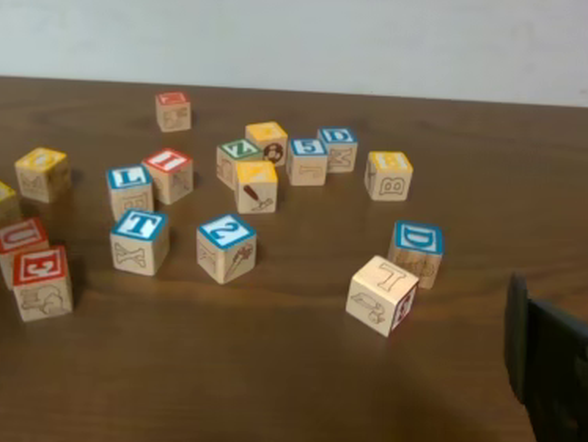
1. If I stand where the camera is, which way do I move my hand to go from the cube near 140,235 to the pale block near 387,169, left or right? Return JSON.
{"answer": "right"}
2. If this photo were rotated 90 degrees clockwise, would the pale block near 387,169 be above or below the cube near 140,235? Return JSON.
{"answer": "below"}
